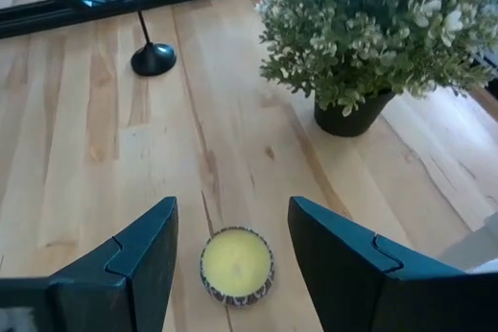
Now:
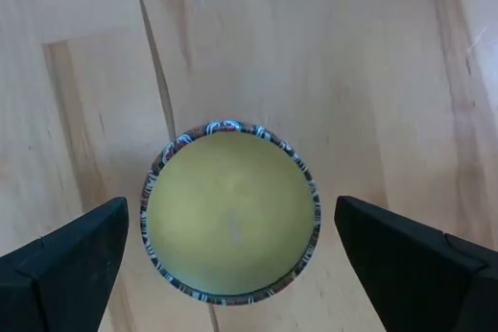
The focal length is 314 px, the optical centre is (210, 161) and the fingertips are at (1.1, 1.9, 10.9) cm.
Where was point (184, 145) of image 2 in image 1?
[218, 233]
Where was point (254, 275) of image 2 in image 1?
[249, 288]
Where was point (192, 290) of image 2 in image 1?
[224, 296]
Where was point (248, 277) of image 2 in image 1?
[247, 289]
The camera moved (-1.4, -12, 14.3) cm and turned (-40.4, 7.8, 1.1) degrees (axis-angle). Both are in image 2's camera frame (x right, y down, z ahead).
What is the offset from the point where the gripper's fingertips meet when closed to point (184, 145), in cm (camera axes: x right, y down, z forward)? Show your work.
Same point in image 1: (218, 233)
Lens distortion: small
With the camera's turn undone = (218, 233) rotated by (40.4, -7.8, -1.1) degrees = (171, -3)
Parallax in y = -3 - 145 = -148 px
Pixels from centre = -3 - 161 = -164 px
Depth = (focal length · move down - pixels from centre · move ahead) / parallax = (314 · (-12) - (-164) · 14.3) / (-148) = (-3768 - (-2345.2)) / (-148) = -1422.8 / (-148) = 9.6 cm
Right of the camera = (x - centre x) · depth / focal length = (184 - 210) · 9.6 / 314 = -0.8 cm
Down from the camera = (y - centre y) · depth / focal length = (145 - 161) · 9.6 / 314 = -0.5 cm
Offset = (right, down, depth) - fingertips = (-0.8, -0.5, 9.6) - (1.1, 1.9, 10.9) = (-1.9, -2.4, -1.3) cm
If I closed now, would that point be between the fingertips? no
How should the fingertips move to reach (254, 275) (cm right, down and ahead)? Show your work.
Same point in image 1: (249, 288)
Lens distortion: small
With the camera's turn undone = (249, 288) rotated by (40.4, -7.8, -1.1) degrees = (204, 56)
Parallax in y = 56 - 275 = -219 px
Pixels from centre = 56 - 161 = -105 px
Depth = (focal length · move down - pixels from centre · move ahead) / parallax = (314 · (-12) - (-105) · 14.3) / (-219) = (-3768 - (-1501.5)) / (-219) = -2266.5 / (-219) = 10.3 cm
Right of the camera = (x - centre x) · depth / focal length = (254 - 210) · 10.3 / 314 = 1.4 cm
Down from the camera = (y - centre y) · depth / focal length = (275 - 161) · 10.3 / 314 = 3.7 cm
Offset = (right, down, depth) - fingertips = (1.4, 3.7, 10.3) - (1.1, 1.9, 10.9) = (0.3, 1.8, -0.6) cm
If I closed now, would that point be between the fingertips? maybe
